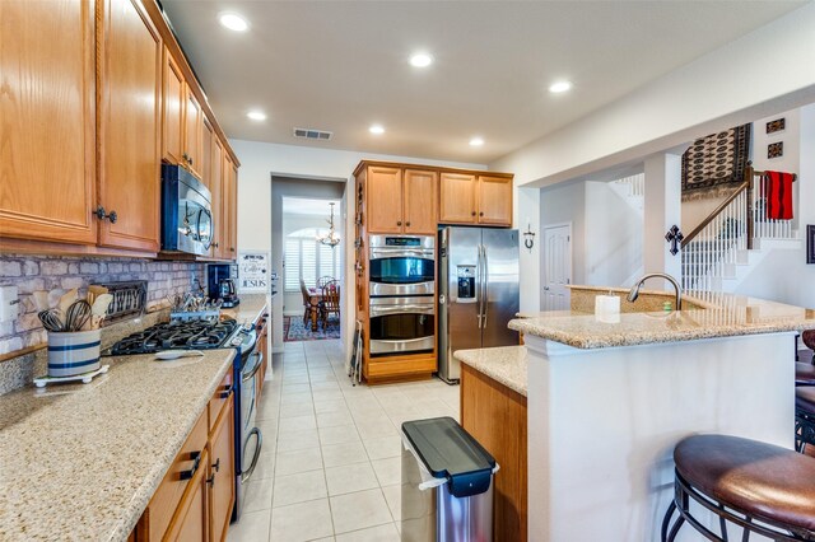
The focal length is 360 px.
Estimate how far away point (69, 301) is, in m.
1.29
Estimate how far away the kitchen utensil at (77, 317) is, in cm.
127.5
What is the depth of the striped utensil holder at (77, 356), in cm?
122.7
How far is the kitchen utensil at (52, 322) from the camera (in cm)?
123.3
